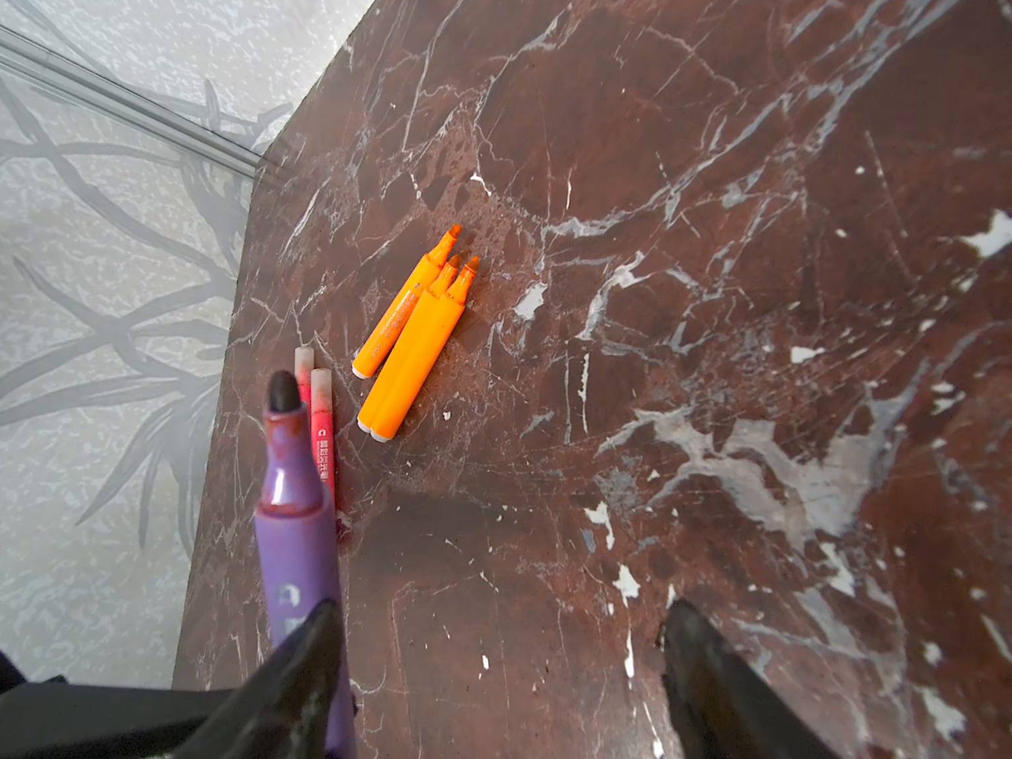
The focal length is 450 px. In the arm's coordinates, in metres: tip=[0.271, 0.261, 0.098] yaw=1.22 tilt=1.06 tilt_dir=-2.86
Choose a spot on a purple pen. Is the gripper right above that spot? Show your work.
Purple pen: at (294, 517)
Where the gripper would land: (677, 580)
Gap right in the image ≈ -0.017 m
Gap up in the image ≈ 0.019 m
Image right, in the arm's axes = (cos(yaw), sin(yaw)) = (cos(1.22), sin(1.22)) = (0.344, 0.939)
Image up, in the arm's axes = (-sin(yaw), cos(yaw)) = (-0.939, 0.344)
Move = gap right × image right + gap up × image up = -0.017 × (0.344, 0.939) + 0.019 × (-0.939, 0.344) = (-0.024, -0.009) m
New position = tip + move = (0.271, 0.261) + (-0.024, -0.009) = (0.247, 0.252) m
Distance to move = √((-0.024)² + (-0.009)²) = 0.026 m
Lined up (within 0.02 m)? 0.026 ≥ 0.02, so no
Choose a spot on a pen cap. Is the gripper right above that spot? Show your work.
Pen cap: at (321, 379)
Where the gripper would land: (677, 580)
Gap right in the image ≈ -0.268 m
Gap up in the image ≈ 0.120 m
Image right, in the arm's axes = (cos(yaw), sin(yaw)) = (cos(1.22), sin(1.22)) = (0.344, 0.939)
Image up, in the arm's axes = (-sin(yaw), cos(yaw)) = (-0.939, 0.344)
Move = gap right × image right + gap up × image up = -0.268 × (0.344, 0.939) + 0.120 × (-0.939, 0.344) = (-0.205, -0.210) m
New position = tip + move = (0.271, 0.261) + (-0.205, -0.210) = (0.066, 0.051) m
Distance to move = √((-0.205)² + (-0.210)²) = 0.293 m
Lined up (within 0.02 m)? 0.293 ≥ 0.02, so no
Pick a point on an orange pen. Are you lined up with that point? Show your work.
Orange pen: at (378, 345)
Where the gripper would land: (677, 580)
Gap right in the image ≈ -0.181 m
Gap up in the image ≈ 0.123 m
Image right, in the arm's axes = (cos(yaw), sin(yaw)) = (cos(1.22), sin(1.22)) = (0.344, 0.939)
Image up, in the arm's axes = (-sin(yaw), cos(yaw)) = (-0.939, 0.344)
Move = gap right × image right + gap up × image up = -0.181 × (0.344, 0.939) + 0.123 × (-0.939, 0.344) = (-0.178, -0.128) m
New position = tip + move = (0.271, 0.261) + (-0.178, -0.128) = (0.093, 0.133) m
Distance to move = √((-0.178)² + (-0.128)²) = 0.219 m
Lined up (within 0.02 m)? 0.219 ≥ 0.02, so no
